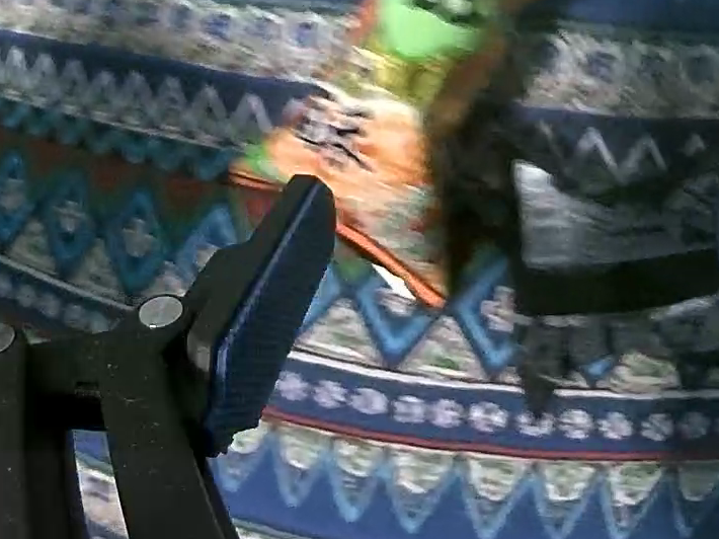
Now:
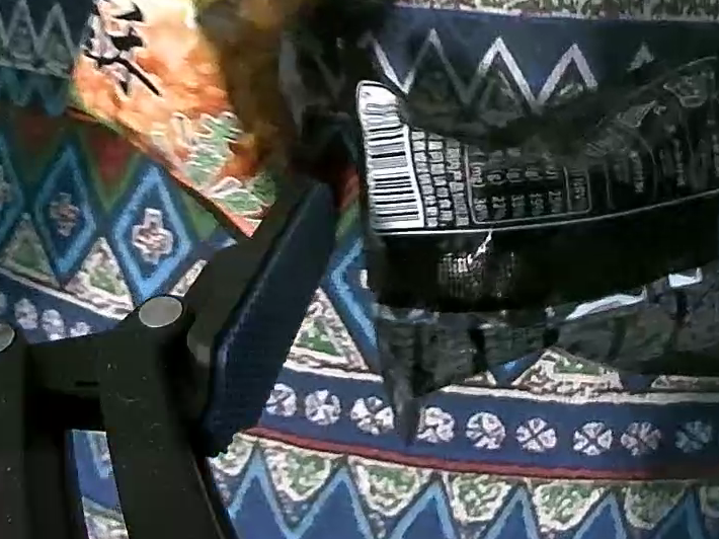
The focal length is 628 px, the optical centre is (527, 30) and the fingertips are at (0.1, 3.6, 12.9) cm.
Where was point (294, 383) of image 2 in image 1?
[422, 395]
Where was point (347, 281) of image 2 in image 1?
[474, 310]
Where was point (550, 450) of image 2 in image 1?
[625, 437]
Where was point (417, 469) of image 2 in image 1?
[521, 459]
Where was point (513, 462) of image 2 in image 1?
[596, 449]
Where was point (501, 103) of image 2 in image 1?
[594, 176]
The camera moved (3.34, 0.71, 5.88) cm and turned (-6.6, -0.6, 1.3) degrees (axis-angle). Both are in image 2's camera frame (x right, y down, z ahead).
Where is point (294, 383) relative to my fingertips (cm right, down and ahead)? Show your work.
Same point in image 1: (422, 395)
Lens distortion: too large to triangulate
Depth by eye ~ 14.7 cm
Right of the camera ~ -6.5 cm
Down from the camera ~ 9.9 cm
From the fingertips = (right, down, depth) - fingertips = (-6.5, 9.9, 14.7) - (0.1, 3.6, 12.9) = (-6.6, 6.3, 1.8) cm
Between the fingers? no
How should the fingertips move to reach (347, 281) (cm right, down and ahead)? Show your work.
Same point in image 1: (474, 310)
Lens distortion: too large to triangulate
Depth by eye ~ 15.3 cm
Right of the camera ~ -4.8 cm
Down from the camera ~ 6.7 cm
From the fingertips = (right, down, depth) - fingertips = (-4.8, 6.7, 15.3) - (0.1, 3.6, 12.9) = (-4.9, 3.1, 2.4) cm
Between the fingers? no
